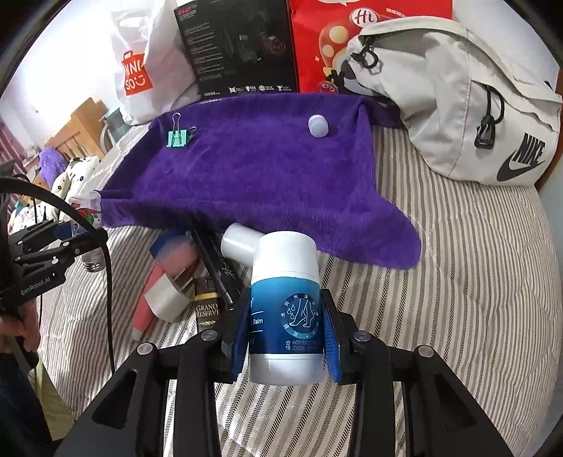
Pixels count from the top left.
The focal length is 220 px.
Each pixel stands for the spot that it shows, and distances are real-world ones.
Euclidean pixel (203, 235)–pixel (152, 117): 0.404 m
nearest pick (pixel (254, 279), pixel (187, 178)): pixel (254, 279)
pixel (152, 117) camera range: 0.364 m
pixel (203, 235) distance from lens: 0.179 m
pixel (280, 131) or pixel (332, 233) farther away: pixel (280, 131)
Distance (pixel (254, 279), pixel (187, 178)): 0.194 m
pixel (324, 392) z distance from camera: 0.120 m
